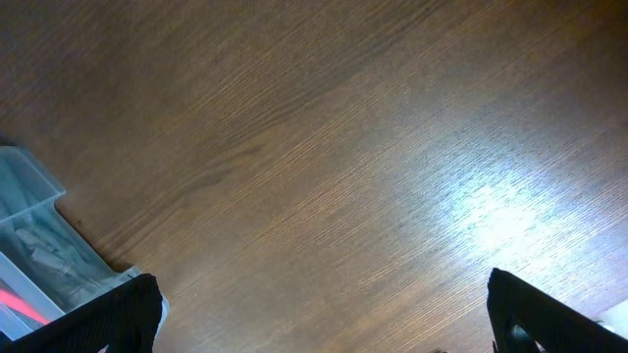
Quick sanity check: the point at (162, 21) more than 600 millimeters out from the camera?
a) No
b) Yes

a

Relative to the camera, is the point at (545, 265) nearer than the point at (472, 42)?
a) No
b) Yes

a

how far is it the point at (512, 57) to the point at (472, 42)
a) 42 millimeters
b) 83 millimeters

a

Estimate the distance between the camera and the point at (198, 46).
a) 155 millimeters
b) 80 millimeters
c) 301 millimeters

c

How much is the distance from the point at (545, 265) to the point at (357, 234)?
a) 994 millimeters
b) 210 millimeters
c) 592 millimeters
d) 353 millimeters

b

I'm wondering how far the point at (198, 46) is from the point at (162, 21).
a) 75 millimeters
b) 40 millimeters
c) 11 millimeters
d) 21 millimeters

b

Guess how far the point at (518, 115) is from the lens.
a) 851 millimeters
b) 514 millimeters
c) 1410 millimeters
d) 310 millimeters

d

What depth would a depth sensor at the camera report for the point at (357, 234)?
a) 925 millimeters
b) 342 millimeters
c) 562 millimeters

b

